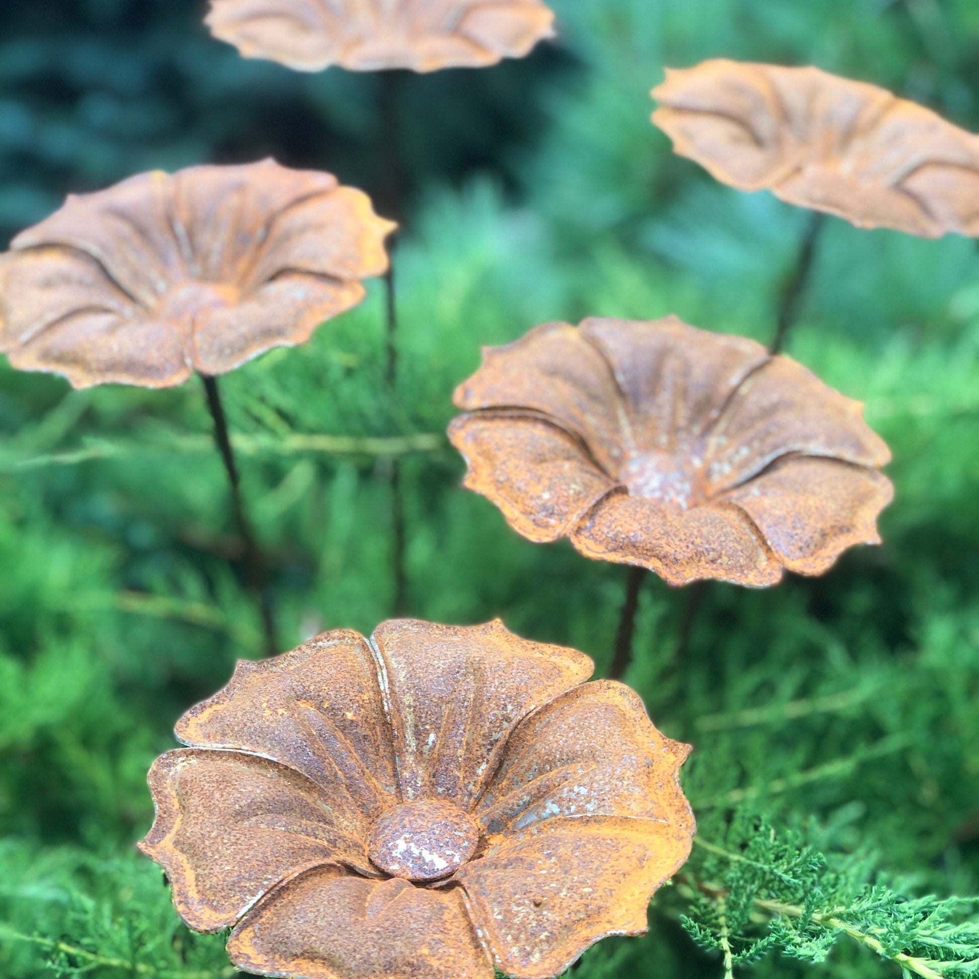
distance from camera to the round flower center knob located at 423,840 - 330 mm
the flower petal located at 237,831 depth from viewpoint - 316 mm
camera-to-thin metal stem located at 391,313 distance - 456 mm
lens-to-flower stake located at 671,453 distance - 406 mm
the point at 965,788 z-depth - 485 mm
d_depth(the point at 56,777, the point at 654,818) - 202 mm
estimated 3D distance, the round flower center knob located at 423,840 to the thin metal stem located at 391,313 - 173 mm
